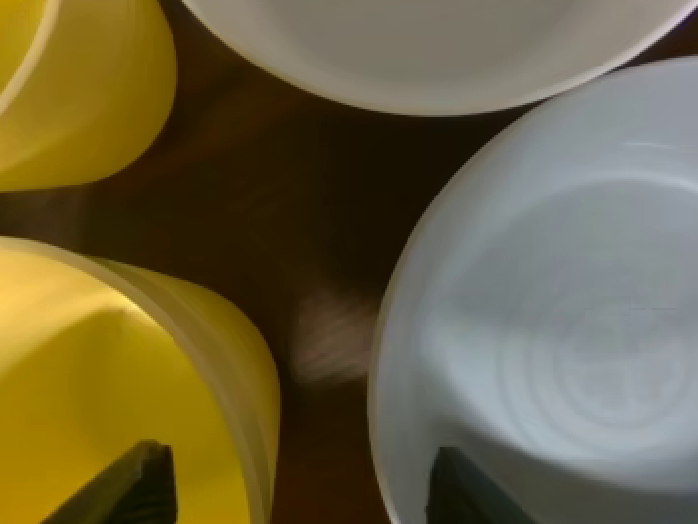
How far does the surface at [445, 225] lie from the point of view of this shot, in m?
about 0.118 m
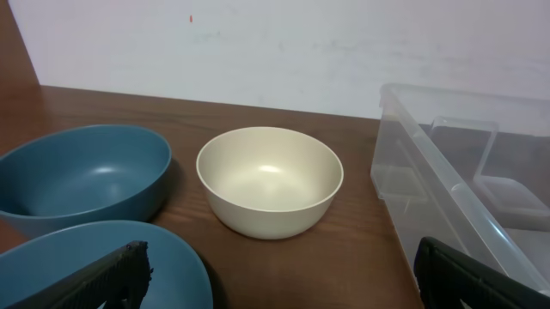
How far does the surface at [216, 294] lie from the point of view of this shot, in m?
about 0.243 m
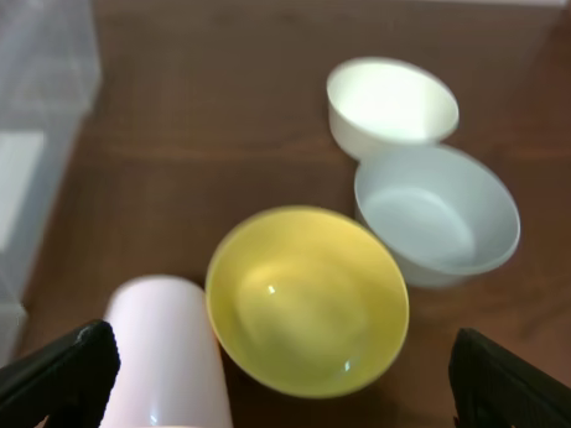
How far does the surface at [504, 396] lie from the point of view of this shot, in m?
about 0.072 m
